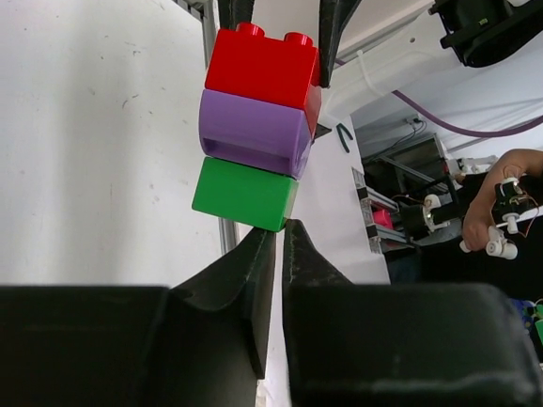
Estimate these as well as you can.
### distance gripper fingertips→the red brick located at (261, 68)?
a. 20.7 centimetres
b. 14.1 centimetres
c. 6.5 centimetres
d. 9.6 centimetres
c

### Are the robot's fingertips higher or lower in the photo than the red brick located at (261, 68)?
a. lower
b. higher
a

